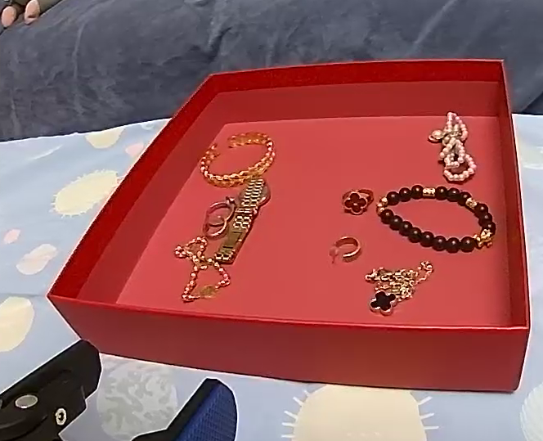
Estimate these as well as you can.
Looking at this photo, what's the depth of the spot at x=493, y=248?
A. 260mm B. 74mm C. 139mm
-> A
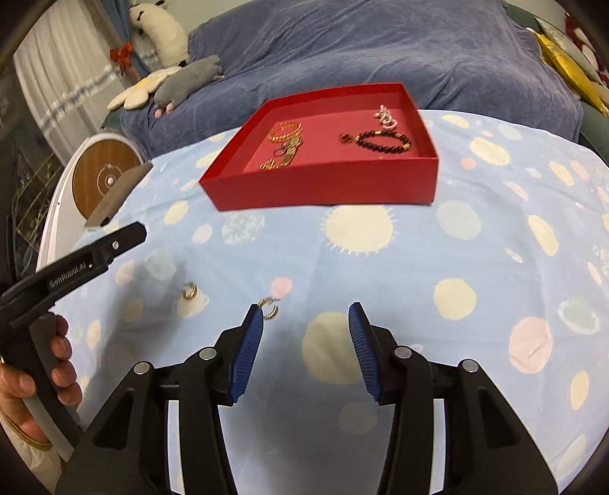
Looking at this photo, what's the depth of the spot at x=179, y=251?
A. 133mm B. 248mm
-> B
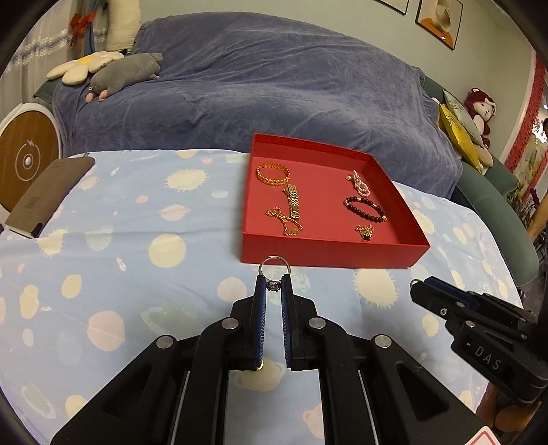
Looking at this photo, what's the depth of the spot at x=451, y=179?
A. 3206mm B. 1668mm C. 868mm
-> C
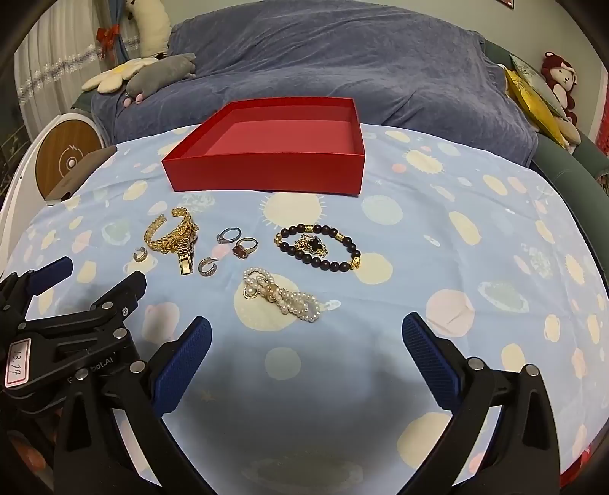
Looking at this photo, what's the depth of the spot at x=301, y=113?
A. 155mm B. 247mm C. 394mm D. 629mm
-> C
